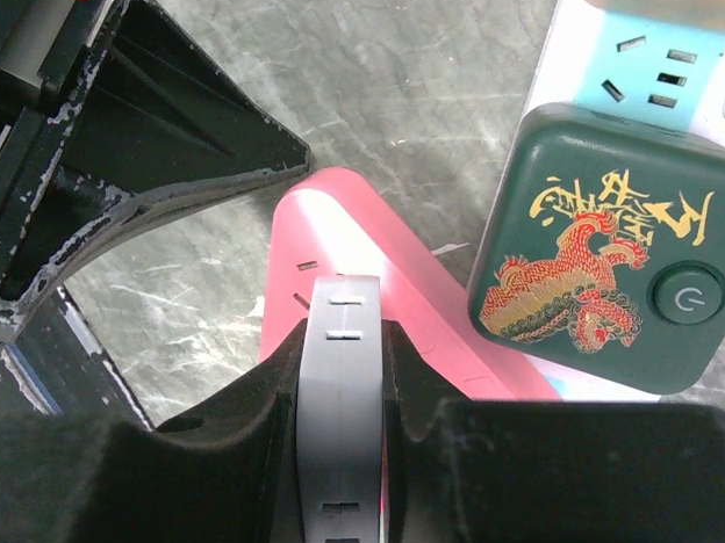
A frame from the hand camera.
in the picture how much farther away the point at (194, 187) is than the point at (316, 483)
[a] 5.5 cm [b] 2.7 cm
[a]
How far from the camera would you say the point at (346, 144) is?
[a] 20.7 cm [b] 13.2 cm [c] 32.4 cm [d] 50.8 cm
[a]
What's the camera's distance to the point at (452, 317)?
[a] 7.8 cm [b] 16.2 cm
[b]
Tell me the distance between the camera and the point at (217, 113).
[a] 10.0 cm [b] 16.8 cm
[b]
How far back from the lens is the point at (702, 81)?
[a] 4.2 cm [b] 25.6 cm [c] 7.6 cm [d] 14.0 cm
[d]
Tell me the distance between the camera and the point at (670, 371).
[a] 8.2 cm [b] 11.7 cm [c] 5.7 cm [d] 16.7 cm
[b]
